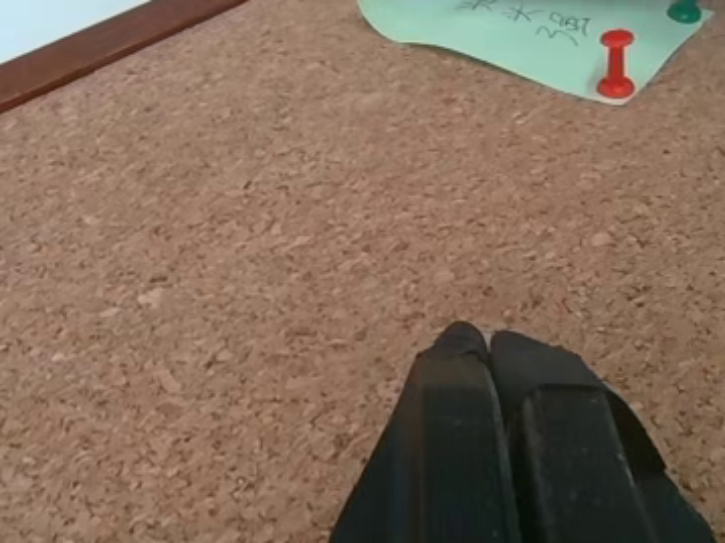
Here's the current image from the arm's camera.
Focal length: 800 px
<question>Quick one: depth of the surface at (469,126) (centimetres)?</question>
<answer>16.0 cm</answer>
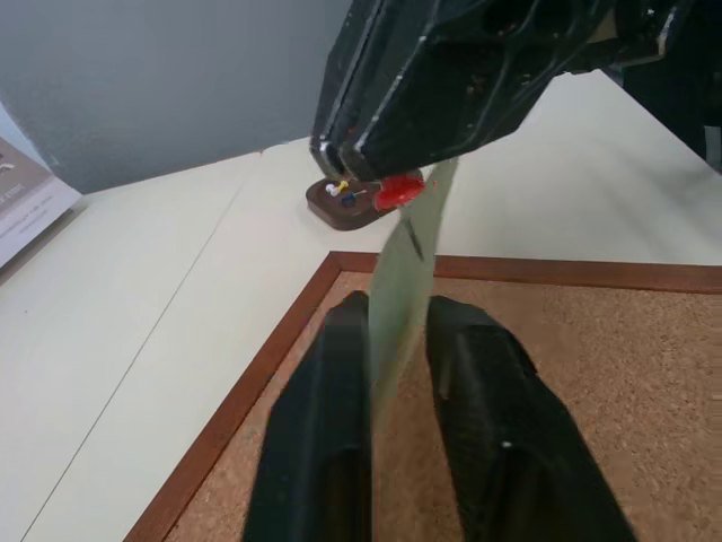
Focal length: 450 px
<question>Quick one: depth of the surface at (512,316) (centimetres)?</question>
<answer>22.0 cm</answer>
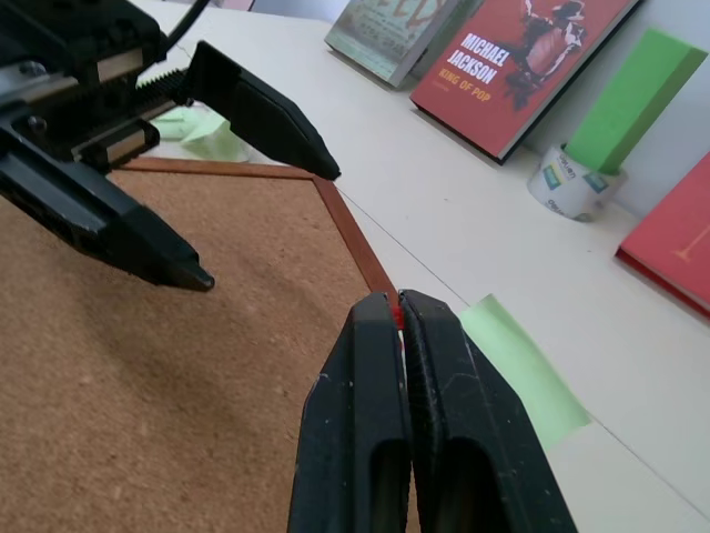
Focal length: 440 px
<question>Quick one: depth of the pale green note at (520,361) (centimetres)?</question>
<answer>28.1 cm</answer>
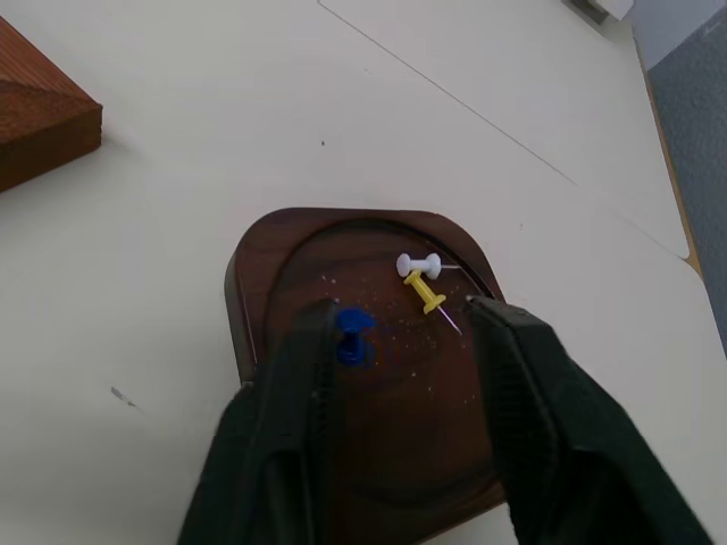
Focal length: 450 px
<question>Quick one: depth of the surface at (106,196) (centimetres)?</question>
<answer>12.0 cm</answer>
